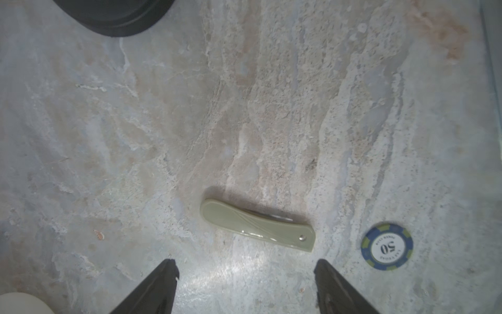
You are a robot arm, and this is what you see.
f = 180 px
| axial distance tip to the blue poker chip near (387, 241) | 4.6 centimetres. |
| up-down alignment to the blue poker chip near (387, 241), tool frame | 3.4 centimetres down. |
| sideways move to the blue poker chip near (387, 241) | 12.3 centimetres to the right. |
